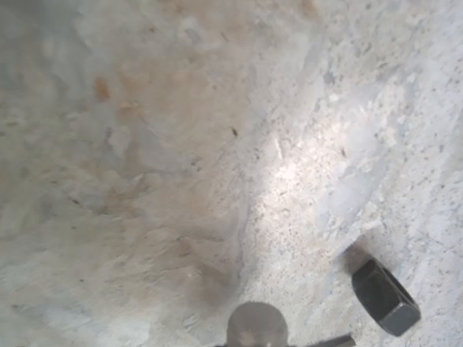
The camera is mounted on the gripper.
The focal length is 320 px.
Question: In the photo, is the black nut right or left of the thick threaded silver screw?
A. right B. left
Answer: A. right

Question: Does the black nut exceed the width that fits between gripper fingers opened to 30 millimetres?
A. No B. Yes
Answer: A. No

